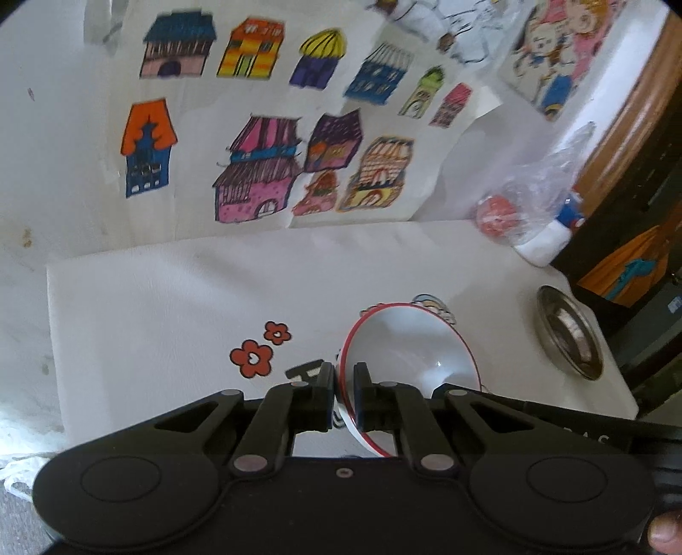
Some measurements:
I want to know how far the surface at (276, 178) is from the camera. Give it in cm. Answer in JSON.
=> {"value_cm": 27.3}
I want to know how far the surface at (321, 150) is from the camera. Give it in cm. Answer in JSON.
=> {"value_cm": 27.0}
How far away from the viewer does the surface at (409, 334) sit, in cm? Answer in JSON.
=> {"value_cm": 17.3}
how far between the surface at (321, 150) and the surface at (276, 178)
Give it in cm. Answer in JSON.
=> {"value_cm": 4.9}
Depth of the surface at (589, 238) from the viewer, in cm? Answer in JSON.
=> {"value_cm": 64.2}
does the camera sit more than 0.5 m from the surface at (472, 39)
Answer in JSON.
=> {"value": false}
